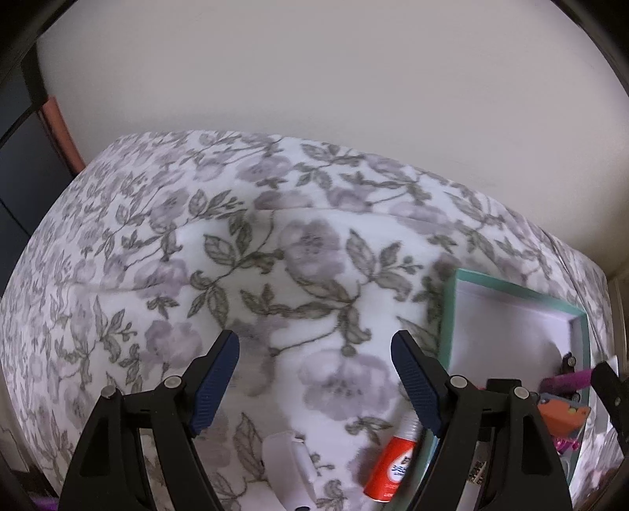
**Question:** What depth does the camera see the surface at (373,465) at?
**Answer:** 0.132 m

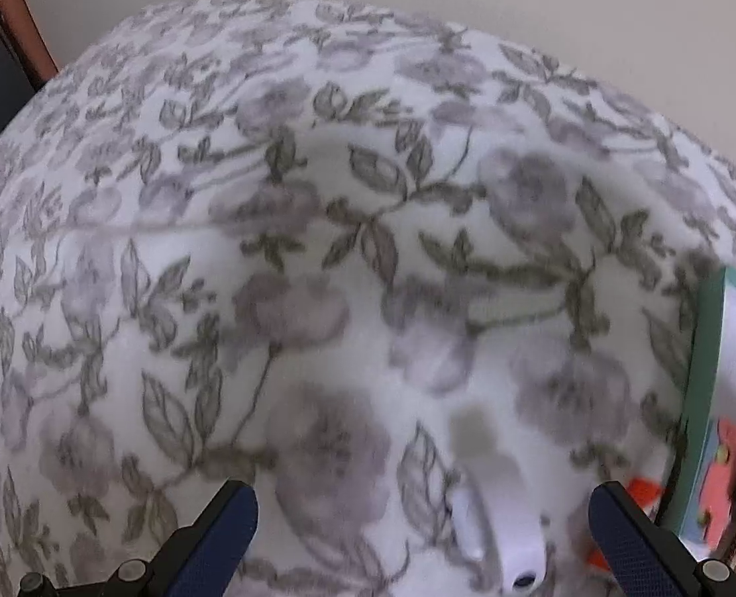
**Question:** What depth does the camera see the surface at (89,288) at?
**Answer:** 0.235 m

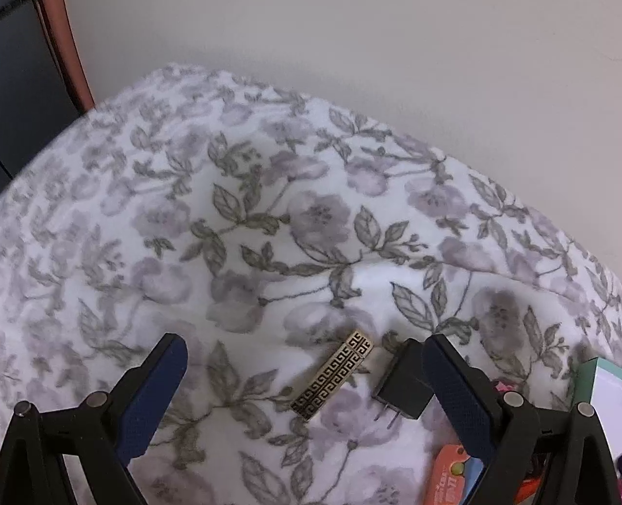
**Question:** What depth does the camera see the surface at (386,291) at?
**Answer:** 0.252 m

